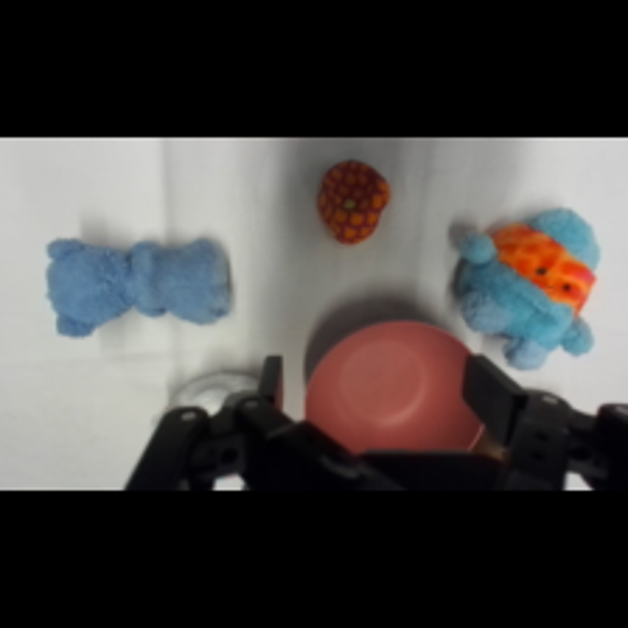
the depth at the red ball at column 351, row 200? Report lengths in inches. It's about 11.5 in away.
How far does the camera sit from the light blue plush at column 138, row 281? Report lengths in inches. I'd estimate 11.8 in.
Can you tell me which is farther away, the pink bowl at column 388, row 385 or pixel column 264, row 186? It's the pink bowl at column 388, row 385.
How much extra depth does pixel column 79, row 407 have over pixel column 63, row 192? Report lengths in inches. Approximately 2.3 in.
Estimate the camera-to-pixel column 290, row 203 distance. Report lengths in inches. Roughly 13.2 in.
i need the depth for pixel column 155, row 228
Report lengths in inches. Around 13.3 in.
